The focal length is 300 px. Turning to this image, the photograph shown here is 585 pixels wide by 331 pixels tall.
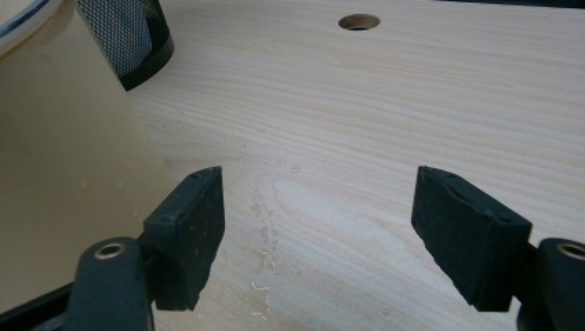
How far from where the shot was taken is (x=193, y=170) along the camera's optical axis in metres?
0.223

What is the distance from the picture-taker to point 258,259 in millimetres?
168

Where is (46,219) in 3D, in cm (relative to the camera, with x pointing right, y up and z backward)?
(-8.4, -1.9, -10.2)

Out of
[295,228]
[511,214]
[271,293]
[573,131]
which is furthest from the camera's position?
[573,131]

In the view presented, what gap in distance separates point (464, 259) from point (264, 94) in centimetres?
23.4

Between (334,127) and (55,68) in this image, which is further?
(334,127)

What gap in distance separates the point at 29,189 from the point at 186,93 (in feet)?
0.716

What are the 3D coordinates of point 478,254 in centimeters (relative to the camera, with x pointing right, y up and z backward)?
(4.4, -2.1, -7.0)

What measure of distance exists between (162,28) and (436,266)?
1.185 ft

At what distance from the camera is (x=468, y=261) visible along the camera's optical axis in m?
0.074

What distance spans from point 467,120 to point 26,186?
256 mm

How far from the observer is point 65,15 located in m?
0.105

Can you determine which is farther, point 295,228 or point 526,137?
point 526,137

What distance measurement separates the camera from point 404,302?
145mm

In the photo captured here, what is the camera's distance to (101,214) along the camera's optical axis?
12.2 centimetres

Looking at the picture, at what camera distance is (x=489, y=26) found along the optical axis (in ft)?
1.049

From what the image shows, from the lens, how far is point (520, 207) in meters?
0.172
